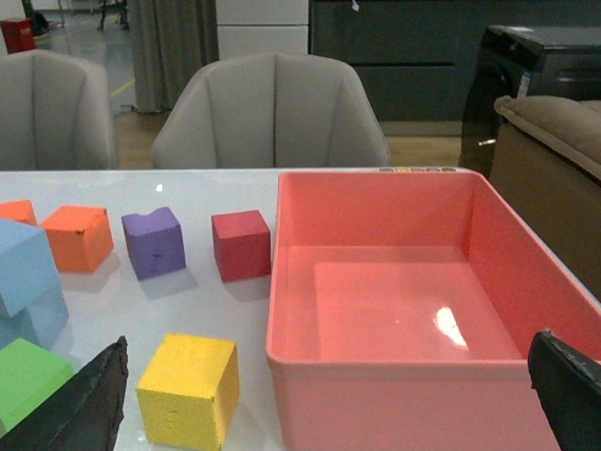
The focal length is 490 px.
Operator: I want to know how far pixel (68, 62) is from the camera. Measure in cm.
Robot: 100
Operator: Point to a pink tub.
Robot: (415, 394)
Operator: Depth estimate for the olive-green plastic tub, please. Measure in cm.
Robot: not visible
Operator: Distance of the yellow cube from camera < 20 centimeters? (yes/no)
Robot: no
